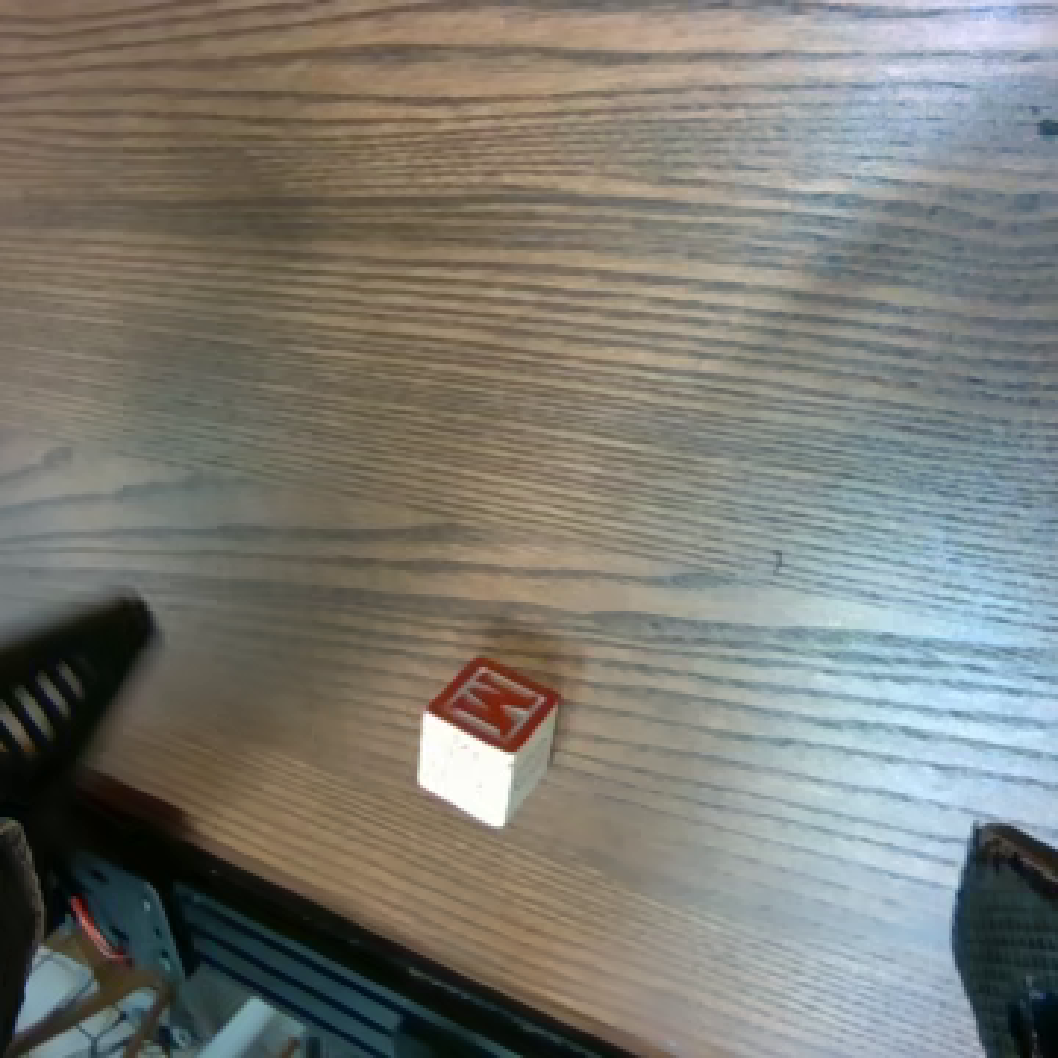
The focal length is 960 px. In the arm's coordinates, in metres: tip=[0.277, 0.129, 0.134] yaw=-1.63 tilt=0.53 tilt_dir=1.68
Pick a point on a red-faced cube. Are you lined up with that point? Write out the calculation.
Red-faced cube: at (489, 721)
Where the gripper would land: (833, 407)
Error right in the image ~ -0.072 m
Error up in the image ~ -0.102 m
Image right, in the arm's axes = (cos(yaw), sin(yaw)) = (cos(-1.63), sin(-1.63)) = (-0.059, -0.998)
Image up, in the arm's axes = (-sin(yaw), cos(yaw)) = (0.998, -0.059)
Move = error right * image right + error up * image up = -0.072 * (-0.059, -0.998) + (-0.102) * (0.998, -0.059) = (-0.098, 0.078) m
New position = tip + move = (0.277, 0.129) + (-0.098, 0.078) = (0.179, 0.207) m
Length of the move = sqrt((-0.098)**2 + 0.078**2) = 0.125 m
Lined up (within 0.02 m)? 0.125 >= 0.02, so no
